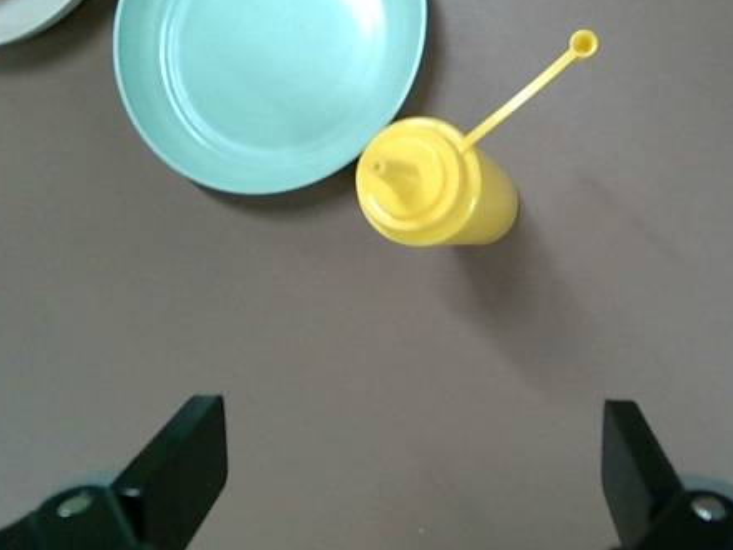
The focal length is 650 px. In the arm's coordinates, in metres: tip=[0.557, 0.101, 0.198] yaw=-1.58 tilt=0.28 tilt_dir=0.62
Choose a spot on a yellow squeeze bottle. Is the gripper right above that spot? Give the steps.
Yellow squeeze bottle: pixel (431, 190)
Where the gripper would land: (502, 325)
Offset right in the image ≈ -0.008 m
Offset up in the image ≈ 0.062 m
Image right, in the arm's axes = (cos(yaw), sin(yaw)) = (cos(-1.58), sin(-1.58)) = (-0.009, -1.000)
Image up, in the arm's axes = (-sin(yaw), cos(yaw)) = (1.000, -0.009)
Move = offset right × image right + offset up × image up = -0.008 × (-0.009, -1.000) + 0.062 × (1.000, -0.009) = (0.062, 0.007) m
New position = tip + move = (0.557, 0.101) + (0.062, 0.007) = (0.619, 0.108) m
Distance to move = √(0.062² + 0.007²) = 0.062 m
Lined up (within 0.02 m)? 0.062 ≥ 0.02, so no
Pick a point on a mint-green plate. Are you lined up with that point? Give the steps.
Mint-green plate: pixel (271, 12)
Where the gripper would land: (502, 325)
Offset right in the image ≈ -0.141 m
Offset up in the image ≈ 0.192 m
Image right, in the arm's axes = (cos(yaw), sin(yaw)) = (cos(-1.58), sin(-1.58)) = (-0.009, -1.000)
Image up, in the arm's axes = (-sin(yaw), cos(yaw)) = (1.000, -0.009)
Move = offset right × image right + offset up × image up = -0.141 × (-0.009, -1.000) + 0.192 × (1.000, -0.009) = (0.193, 0.139) m
New position = tip + move = (0.557, 0.101) + (0.193, 0.139) = (0.750, 0.240) m
Distance to move = √(0.193² + 0.139²) = 0.238 m
Lined up (within 0.02 m)? 0.238 ≥ 0.02, so no
